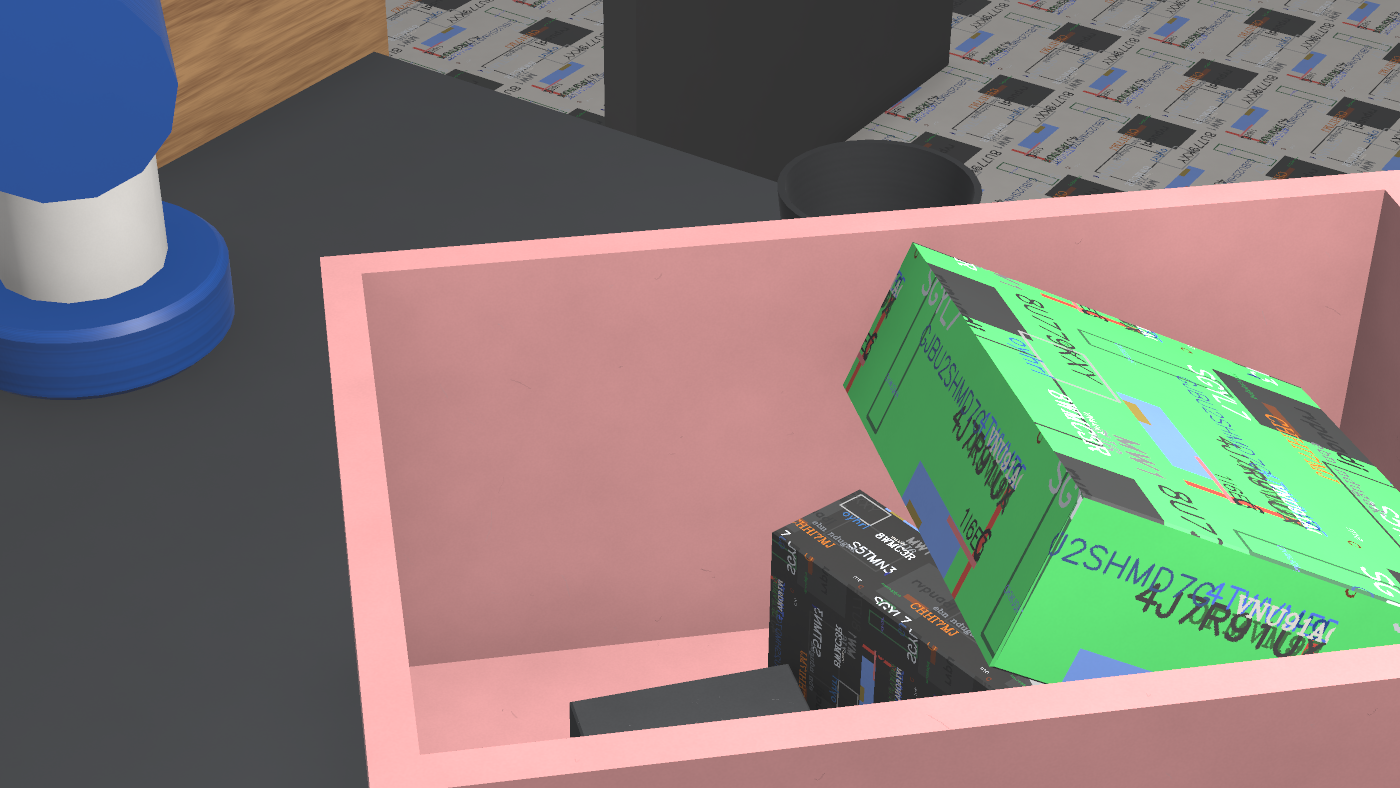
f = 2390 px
Distance (the box located at 1117,485, the surface at 1284,618) (m)	0.061
the box located at 1117,485 depth estimate (m)	0.655
nearest pick (the surface at 1256,775, the surface at 328,400)	surface at 1256,775
3D distance between the surface at 315,480 and the surface at 1256,775 (m)	0.466
